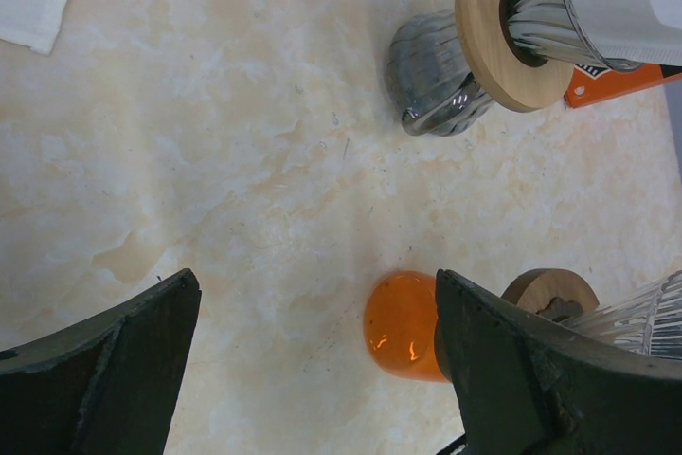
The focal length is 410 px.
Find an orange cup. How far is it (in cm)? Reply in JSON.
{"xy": [400, 319], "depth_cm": 32.2}
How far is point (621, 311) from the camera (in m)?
0.210
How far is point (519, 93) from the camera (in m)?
0.281
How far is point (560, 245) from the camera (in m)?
0.473
